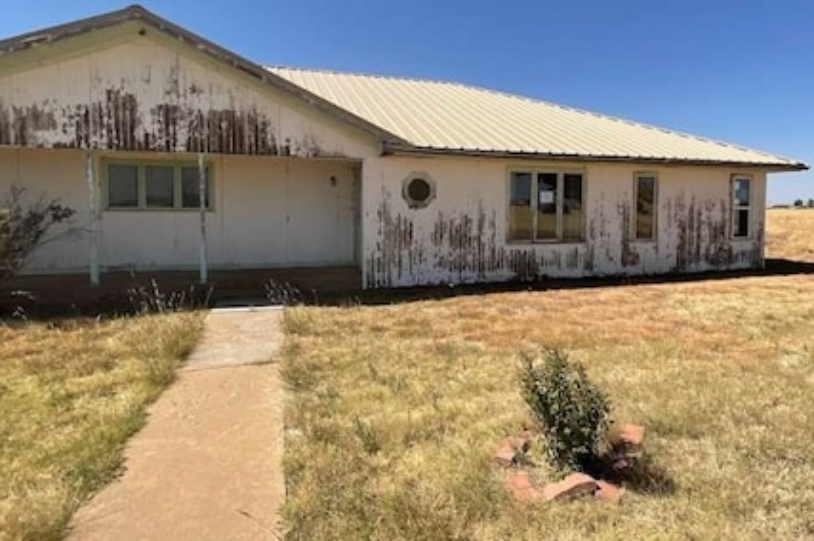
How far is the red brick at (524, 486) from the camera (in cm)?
353.3
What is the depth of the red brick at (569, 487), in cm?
348.6
